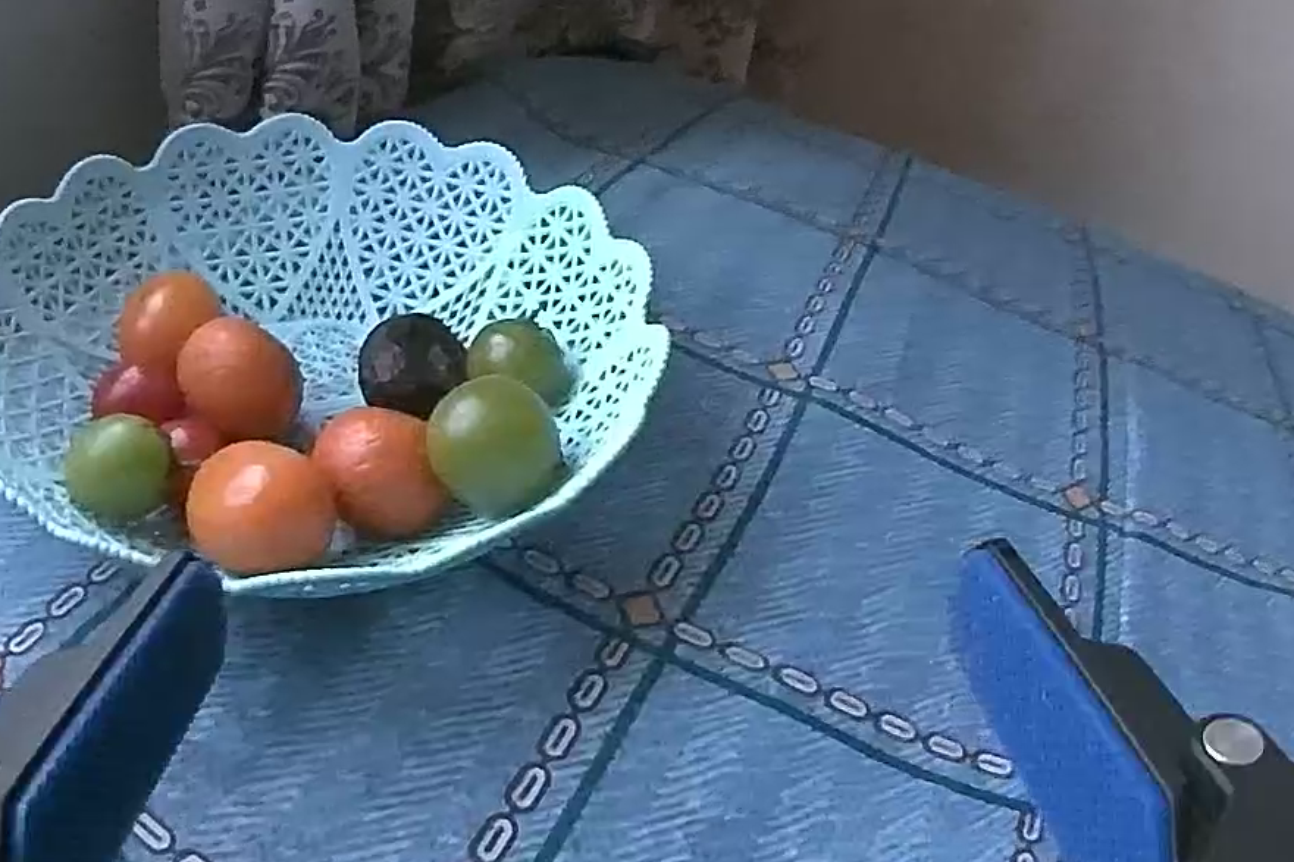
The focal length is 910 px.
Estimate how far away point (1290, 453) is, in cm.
33.9
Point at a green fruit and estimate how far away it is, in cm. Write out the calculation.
Position in the image: (492, 431)
Edges: (451, 489), (541, 400)
Size in the image = sqrt((541 - 451)^2 + (489 - 400)^2) = 127 px
Physical size: about 3.2 cm
Depth = focal length * physical size / size in the image = 910 * 3.2 / 127 = 22.9 cm
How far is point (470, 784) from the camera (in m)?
0.19
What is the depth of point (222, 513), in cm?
20.3
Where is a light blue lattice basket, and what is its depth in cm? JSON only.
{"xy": [313, 232], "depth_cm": 33.3}
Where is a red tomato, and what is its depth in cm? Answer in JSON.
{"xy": [125, 391], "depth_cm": 24.1}
